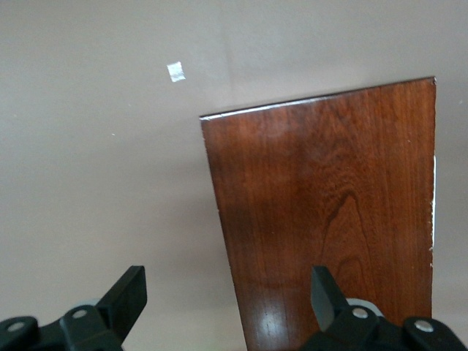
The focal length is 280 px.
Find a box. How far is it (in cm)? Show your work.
Pixel: (329, 220)
Endpoints: (223, 237), (435, 201)
Size in pixels = sqrt((435 - 223)^2 + (237 - 201)^2) = 215 px
True size: about 25.7 cm
Depth = focal length * true size / size in pixels = 280 * 25.7 / 215 = 33.5 cm
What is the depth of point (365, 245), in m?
0.354
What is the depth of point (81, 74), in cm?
50.6
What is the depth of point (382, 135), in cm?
31.7
